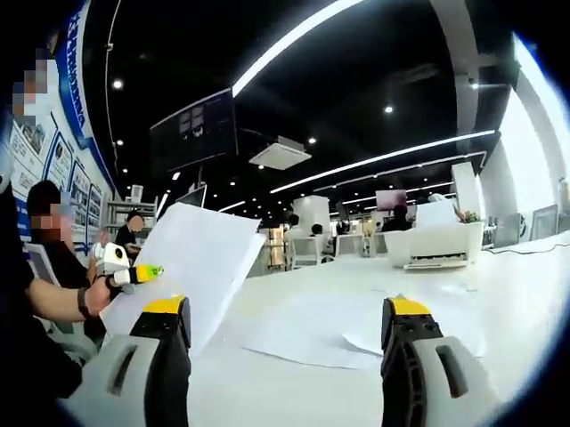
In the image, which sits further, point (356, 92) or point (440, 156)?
point (440, 156)

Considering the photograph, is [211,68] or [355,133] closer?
[211,68]

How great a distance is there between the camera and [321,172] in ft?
15.973

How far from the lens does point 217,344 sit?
205 mm

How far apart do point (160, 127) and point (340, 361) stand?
3.950 ft

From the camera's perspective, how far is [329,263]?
1004mm

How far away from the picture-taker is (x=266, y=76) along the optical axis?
199.2 cm

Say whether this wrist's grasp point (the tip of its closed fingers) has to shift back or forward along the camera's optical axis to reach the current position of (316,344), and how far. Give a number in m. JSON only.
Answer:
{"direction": "forward", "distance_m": 0.081}

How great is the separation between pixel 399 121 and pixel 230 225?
389.7 centimetres

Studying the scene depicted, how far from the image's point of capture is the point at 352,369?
0.462ft

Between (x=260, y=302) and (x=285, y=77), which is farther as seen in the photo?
(x=285, y=77)

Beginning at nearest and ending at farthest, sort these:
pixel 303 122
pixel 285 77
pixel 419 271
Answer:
1. pixel 419 271
2. pixel 285 77
3. pixel 303 122

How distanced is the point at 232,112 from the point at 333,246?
2521 mm

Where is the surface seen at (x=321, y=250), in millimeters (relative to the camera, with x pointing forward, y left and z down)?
(2963, -575, 550)

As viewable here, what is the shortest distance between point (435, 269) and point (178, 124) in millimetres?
1302

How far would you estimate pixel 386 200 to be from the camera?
2.918 metres

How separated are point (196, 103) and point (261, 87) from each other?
193.0cm

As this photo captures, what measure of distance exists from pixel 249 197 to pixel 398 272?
17.622 feet

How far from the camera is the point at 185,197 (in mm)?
845

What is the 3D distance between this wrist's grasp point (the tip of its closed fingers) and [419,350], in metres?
0.093

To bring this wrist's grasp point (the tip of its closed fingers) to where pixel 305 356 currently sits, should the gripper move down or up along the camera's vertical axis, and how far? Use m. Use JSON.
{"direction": "down", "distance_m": 0.115}

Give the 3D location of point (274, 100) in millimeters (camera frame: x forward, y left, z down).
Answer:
(2464, 162, -1772)

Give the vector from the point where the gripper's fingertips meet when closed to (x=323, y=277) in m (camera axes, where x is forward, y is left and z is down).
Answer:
(0.531, -0.130, 0.169)

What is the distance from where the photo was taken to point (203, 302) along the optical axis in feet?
0.695

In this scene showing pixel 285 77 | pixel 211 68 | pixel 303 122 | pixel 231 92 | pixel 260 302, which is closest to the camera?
pixel 260 302

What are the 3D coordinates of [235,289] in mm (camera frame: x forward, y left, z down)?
(231, 66, 98)

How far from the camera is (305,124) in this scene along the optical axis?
122.65 inches
